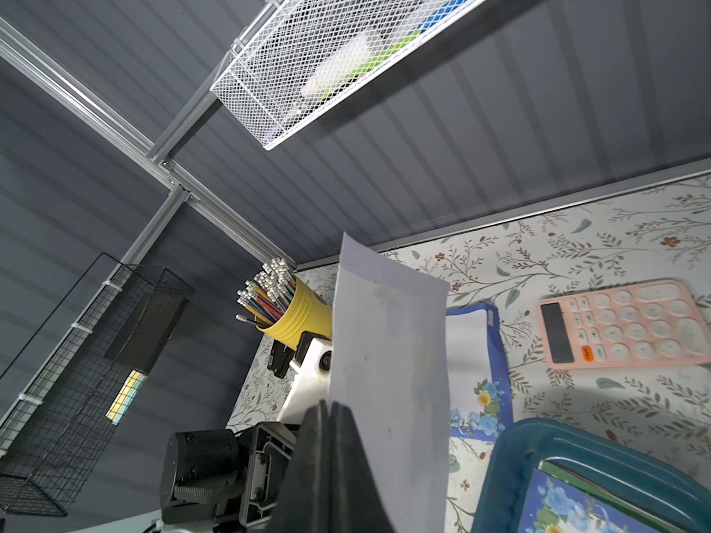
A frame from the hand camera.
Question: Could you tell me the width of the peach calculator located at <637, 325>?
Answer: Around 3.4 in

